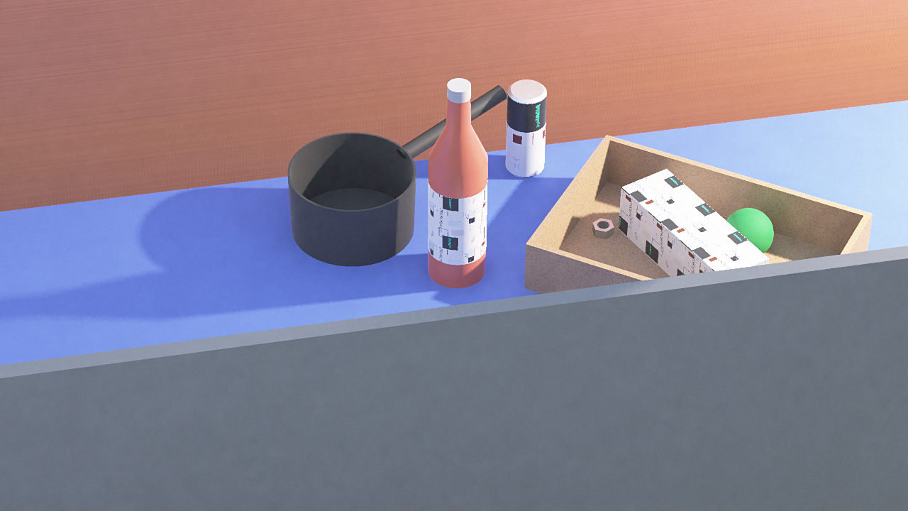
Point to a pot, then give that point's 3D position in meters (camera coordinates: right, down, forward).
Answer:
[360, 192], at (-0.127, -0.085, 3.936)

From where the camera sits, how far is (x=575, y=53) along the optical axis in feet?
13.529

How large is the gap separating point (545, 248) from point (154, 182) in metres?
0.666

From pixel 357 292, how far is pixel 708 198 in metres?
0.498

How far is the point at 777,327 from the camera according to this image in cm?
309.1

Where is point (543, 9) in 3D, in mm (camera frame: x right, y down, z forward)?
(125, -344, 4062)

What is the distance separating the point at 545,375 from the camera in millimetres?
3064

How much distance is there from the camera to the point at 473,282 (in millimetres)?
3793

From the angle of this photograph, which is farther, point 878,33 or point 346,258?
point 878,33

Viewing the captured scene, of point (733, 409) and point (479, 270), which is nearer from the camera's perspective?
point (733, 409)

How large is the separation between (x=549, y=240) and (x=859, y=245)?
40.4 cm

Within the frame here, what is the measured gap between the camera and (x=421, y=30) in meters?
4.041

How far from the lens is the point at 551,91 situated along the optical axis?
4.158 meters

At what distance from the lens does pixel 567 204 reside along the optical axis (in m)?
3.825

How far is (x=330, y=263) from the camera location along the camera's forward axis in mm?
3824

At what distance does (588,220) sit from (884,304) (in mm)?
847

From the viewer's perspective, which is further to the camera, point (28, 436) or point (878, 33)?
point (878, 33)

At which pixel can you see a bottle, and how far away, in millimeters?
[457, 196], 3692 millimeters

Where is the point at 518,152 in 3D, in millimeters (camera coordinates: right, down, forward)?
(88, -140, 3939)
